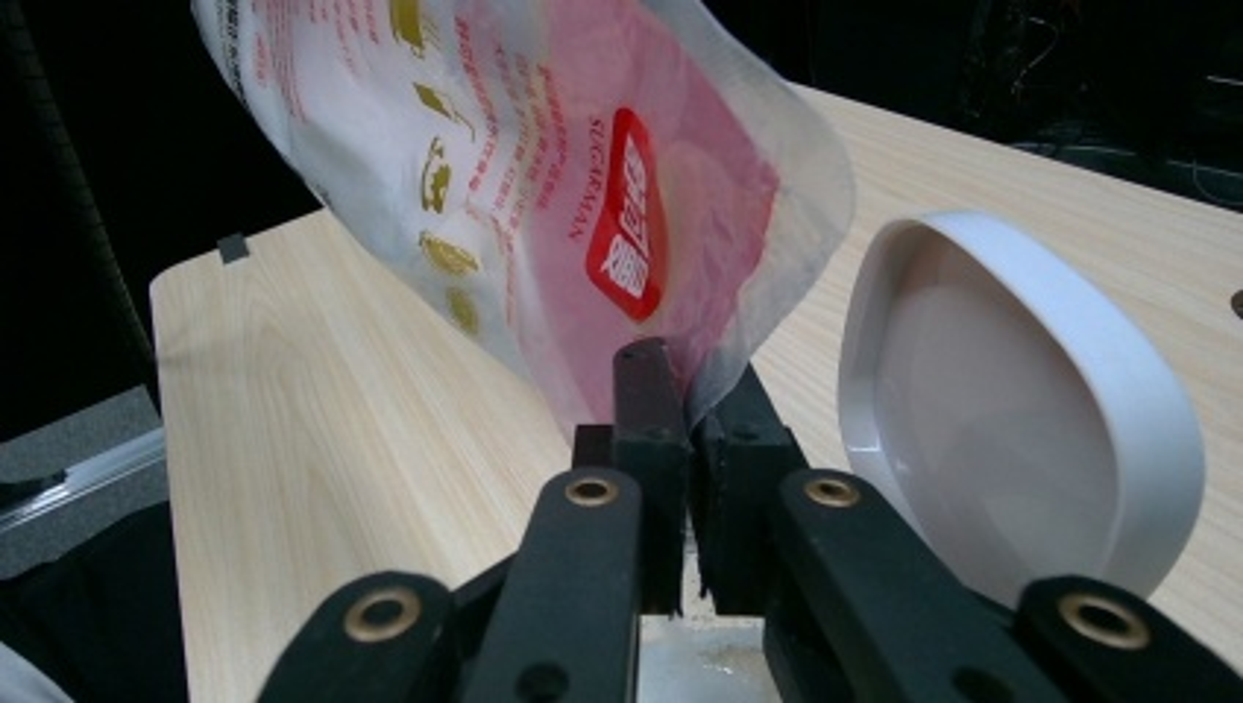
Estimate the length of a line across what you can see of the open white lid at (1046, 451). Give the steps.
Physical span ≈ 7.5 cm
Edges: (862, 267), (1169, 574)
Span in the image = √((1169 - 862)² + (574 - 267)²) = 434 px
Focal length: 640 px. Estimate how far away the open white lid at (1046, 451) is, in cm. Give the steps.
Depth = focal length × physical span / span in the image = 640 × 7.5 / 434 = 11.1 cm
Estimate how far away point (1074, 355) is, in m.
0.084
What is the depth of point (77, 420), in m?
1.321
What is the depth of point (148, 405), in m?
1.321
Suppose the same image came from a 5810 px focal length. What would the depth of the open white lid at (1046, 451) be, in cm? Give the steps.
Depth = focal length × physical span / span in the image = 5810 × 7.5 / 434 = 100.4 cm
